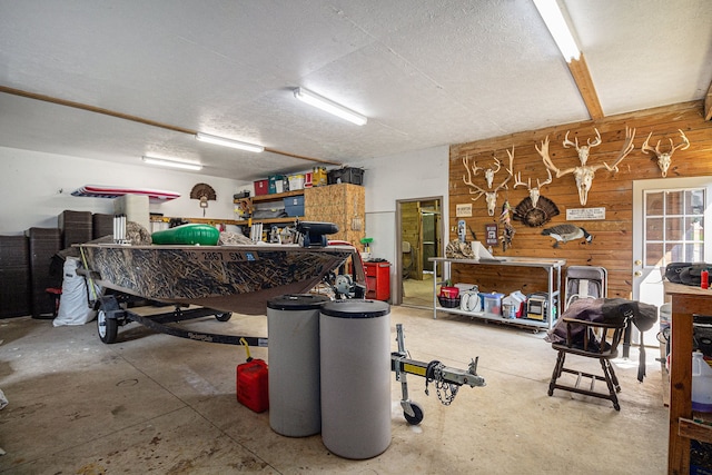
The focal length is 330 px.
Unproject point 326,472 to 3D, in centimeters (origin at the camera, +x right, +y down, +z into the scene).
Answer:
(-17, 133, 187)

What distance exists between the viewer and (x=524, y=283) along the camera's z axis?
5.17m

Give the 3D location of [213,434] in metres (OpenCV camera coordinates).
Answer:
(-0.98, 1.36, 2.27)

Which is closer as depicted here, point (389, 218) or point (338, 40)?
point (338, 40)

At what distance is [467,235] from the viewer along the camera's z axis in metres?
5.77

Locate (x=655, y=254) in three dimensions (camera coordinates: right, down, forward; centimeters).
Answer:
(386, 21, 424)

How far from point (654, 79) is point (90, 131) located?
7.37m

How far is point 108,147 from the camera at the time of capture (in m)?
5.93

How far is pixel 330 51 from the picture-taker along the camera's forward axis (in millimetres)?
2896

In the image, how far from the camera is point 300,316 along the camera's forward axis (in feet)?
7.09

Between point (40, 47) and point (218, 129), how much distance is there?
92.0 inches

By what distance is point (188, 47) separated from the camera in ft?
9.21

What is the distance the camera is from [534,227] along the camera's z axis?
5121 millimetres

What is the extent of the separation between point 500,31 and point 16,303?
8118 millimetres

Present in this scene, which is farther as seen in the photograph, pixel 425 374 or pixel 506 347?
pixel 506 347

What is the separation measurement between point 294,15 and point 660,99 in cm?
439

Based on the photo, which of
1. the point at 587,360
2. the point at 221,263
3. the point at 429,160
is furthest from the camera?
the point at 429,160

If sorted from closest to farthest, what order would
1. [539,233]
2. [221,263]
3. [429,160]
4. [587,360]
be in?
[221,263] → [587,360] → [539,233] → [429,160]

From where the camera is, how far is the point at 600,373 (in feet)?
10.7

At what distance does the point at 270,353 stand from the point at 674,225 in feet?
16.5

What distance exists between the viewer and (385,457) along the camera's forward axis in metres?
1.99

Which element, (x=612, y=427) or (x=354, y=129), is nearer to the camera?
(x=612, y=427)

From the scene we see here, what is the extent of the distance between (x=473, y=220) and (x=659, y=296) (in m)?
2.60
